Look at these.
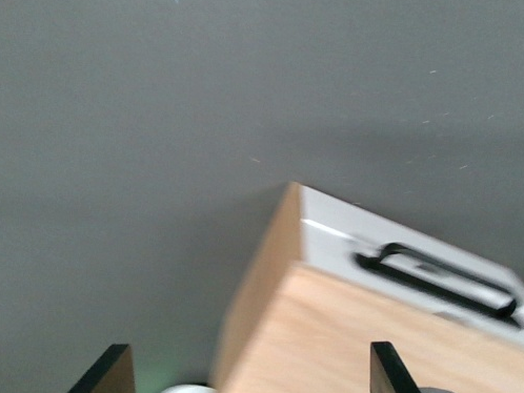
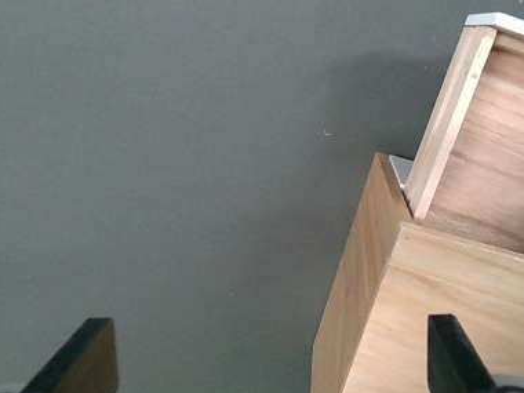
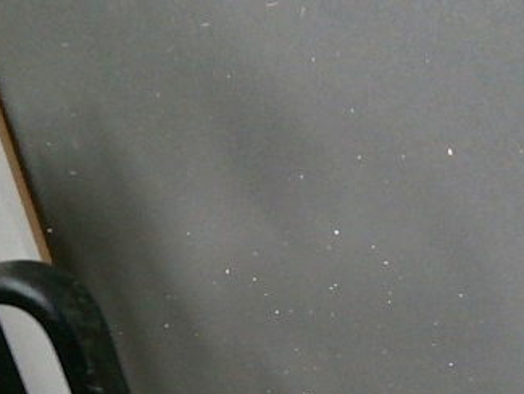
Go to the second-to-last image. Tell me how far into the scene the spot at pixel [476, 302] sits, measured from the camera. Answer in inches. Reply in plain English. About 15.3 inches from the camera.
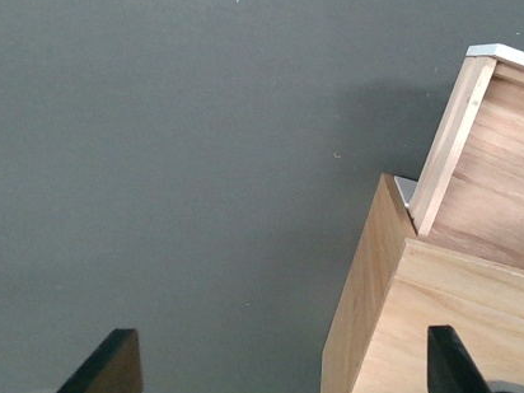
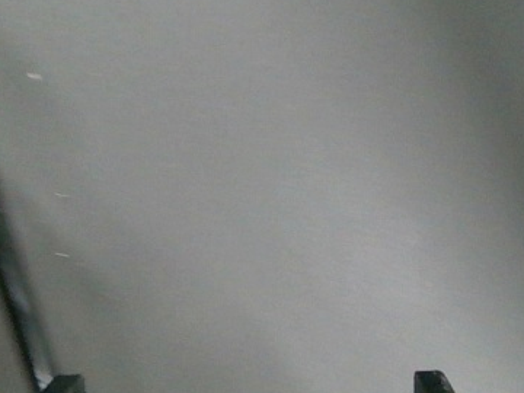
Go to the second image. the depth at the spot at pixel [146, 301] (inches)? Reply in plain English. That's 26.4 inches.
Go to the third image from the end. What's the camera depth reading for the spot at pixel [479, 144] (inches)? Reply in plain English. It's roughly 10.1 inches from the lens.
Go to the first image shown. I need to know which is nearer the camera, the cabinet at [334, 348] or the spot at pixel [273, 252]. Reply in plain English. Going with the cabinet at [334, 348].
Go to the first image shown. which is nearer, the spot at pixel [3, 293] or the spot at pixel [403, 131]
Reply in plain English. The spot at pixel [403, 131] is closer to the camera.
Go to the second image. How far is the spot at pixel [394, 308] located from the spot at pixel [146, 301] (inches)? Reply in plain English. 14.3 inches
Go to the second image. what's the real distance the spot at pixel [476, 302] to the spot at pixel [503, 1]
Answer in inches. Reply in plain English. Approximately 12.2 inches.
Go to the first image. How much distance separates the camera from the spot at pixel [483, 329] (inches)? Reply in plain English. Depth: 14.7 inches.
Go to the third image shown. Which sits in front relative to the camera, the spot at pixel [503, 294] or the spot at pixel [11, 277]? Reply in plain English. Looks like the spot at pixel [11, 277].
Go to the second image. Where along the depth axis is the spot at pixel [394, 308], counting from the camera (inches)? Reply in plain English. About 15.7 inches from the camera.
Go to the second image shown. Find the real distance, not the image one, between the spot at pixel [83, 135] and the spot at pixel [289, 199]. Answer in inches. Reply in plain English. I'd say 9.5 inches.
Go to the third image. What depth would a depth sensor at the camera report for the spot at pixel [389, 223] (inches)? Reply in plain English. 10.7 inches from the camera.
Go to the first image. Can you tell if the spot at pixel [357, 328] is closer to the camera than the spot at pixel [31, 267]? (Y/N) Y.
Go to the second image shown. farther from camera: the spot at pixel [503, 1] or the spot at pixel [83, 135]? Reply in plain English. Probably the spot at pixel [83, 135].
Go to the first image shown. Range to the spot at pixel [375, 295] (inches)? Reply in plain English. I'd say 13.9 inches.
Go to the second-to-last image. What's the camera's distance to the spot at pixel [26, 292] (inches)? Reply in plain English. Somewhere near 27.0 inches.
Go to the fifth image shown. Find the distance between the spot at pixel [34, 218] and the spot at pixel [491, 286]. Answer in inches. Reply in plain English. Around 12.0 inches.
